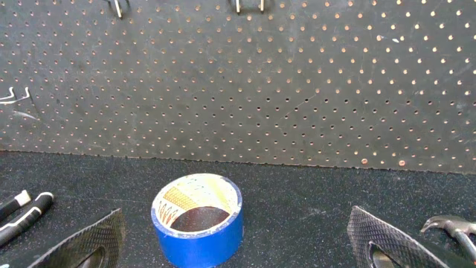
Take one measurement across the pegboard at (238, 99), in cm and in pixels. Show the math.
True span ≈ 20.5 cm
Opposite edges: (238, 14), (238, 161)
Span in the image = 161 − 14 = 147 px
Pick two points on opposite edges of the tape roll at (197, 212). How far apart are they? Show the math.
True span ≈ 8.8 cm
Opposite edges: (153, 222), (243, 218)
Span in the image = √((243 − 153)² + (222 − 218)²) = 90 px
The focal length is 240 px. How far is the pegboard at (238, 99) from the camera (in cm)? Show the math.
Depth = focal length × true span / span in the image = 240 × 20.5 / 147 = 33.5 cm
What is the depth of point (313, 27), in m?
0.288
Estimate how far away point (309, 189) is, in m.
0.328
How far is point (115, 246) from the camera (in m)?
0.091
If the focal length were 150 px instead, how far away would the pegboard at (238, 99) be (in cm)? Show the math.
Depth = focal length × true span / span in the image = 150 × 20.5 / 147 = 20.9 cm
